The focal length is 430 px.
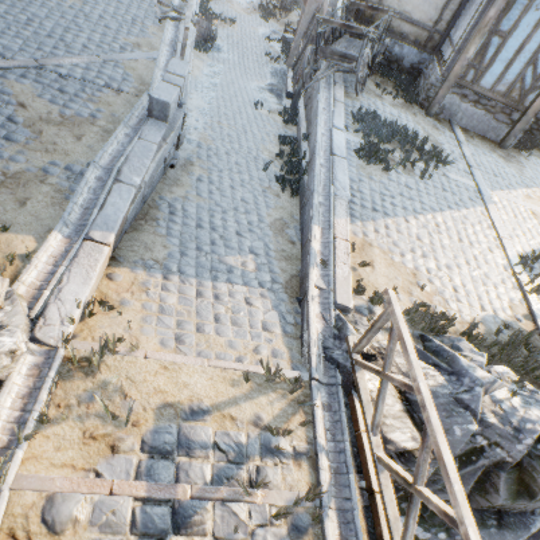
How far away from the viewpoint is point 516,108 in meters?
14.2

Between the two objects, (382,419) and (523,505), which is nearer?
(382,419)

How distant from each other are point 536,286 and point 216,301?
633cm

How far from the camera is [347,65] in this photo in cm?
1337

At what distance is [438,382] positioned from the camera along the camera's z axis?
5.89 metres

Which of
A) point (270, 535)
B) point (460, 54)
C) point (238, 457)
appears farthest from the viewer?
point (460, 54)

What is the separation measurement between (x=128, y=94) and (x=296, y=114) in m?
8.14

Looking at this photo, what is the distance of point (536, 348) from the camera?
7612mm

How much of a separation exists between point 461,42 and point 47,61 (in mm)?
11219

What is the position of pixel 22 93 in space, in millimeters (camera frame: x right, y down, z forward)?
(-4458, -3116, 7867)

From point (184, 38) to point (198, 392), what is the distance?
8.20 meters

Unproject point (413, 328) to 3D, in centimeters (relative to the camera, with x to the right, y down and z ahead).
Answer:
(225, 96, 688)

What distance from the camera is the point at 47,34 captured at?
9.75m

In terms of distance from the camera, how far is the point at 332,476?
449cm

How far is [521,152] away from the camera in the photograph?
49.1 feet

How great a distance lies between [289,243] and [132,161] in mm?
3134

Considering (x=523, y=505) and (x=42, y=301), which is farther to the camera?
(x=523, y=505)

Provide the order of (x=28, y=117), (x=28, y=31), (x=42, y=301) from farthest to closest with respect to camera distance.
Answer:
(x=28, y=31) → (x=28, y=117) → (x=42, y=301)

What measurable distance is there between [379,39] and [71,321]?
13402mm

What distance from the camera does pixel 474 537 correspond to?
126 inches

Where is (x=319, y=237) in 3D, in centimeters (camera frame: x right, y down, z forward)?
(84, -53, 775)

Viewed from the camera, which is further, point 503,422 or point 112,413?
point 503,422

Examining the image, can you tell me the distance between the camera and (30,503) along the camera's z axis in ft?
11.1
